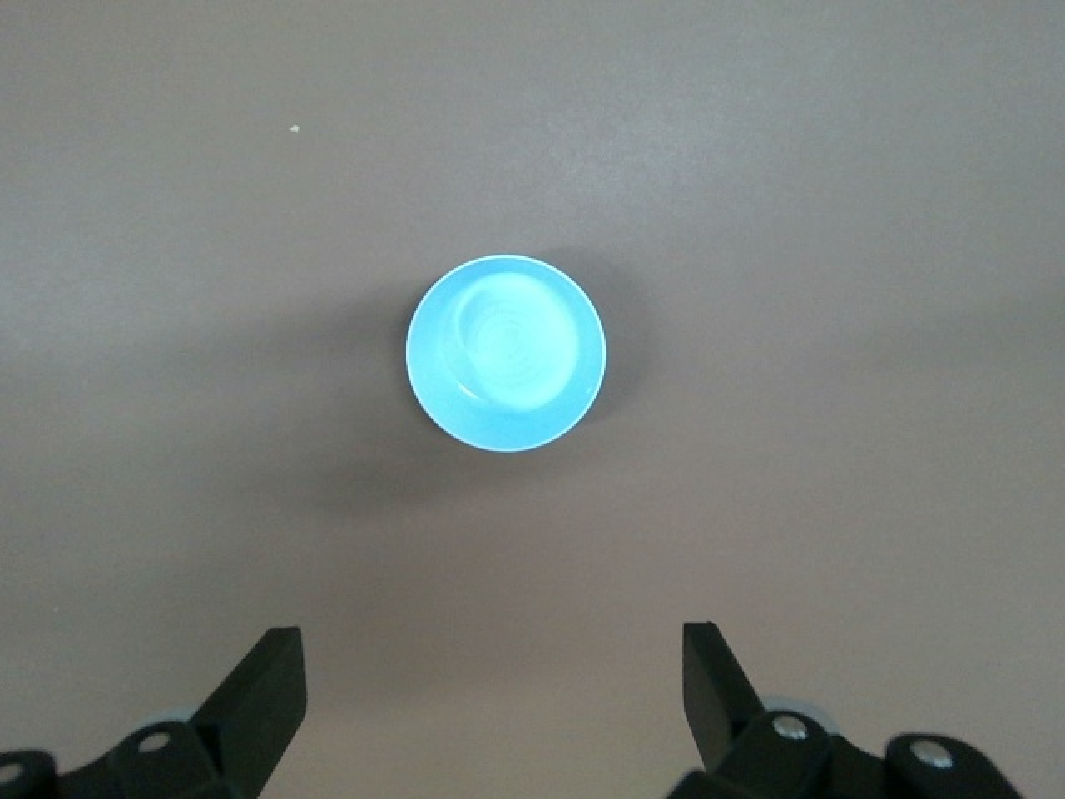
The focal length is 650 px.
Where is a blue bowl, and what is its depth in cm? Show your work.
Position in the image: (505, 337)
Edges: (406, 353), (604, 353)
Apparent size = 604 - 406 = 198 px
Physical size: about 12.3 cm
Distance = focal length * physical size / apparent size = 650 * 12.3 / 198 = 40.4 cm
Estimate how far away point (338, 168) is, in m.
0.400
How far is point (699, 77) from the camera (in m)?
0.389
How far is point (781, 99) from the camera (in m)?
0.392
